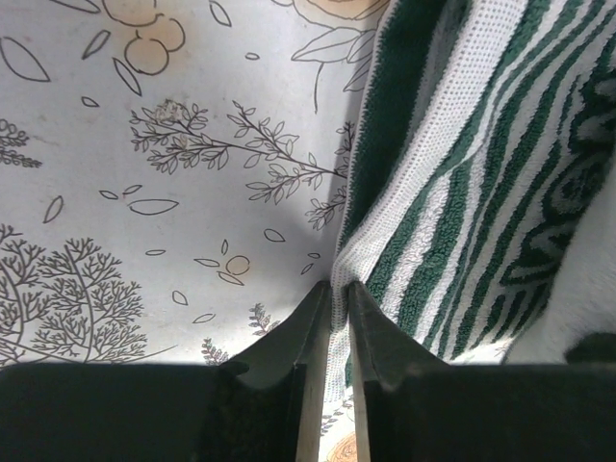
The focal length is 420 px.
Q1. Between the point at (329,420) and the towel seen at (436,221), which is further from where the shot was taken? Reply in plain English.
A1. The point at (329,420) is further away.

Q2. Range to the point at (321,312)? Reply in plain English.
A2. 11.8 cm or so.

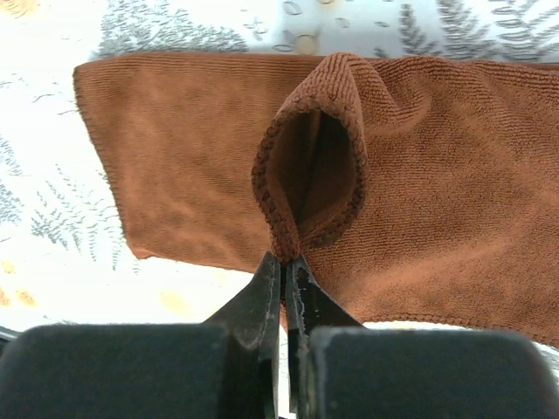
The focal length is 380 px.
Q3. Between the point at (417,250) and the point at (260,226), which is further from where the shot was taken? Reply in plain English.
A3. The point at (260,226) is further away.

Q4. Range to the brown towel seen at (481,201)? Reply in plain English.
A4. 18.4 cm or so.

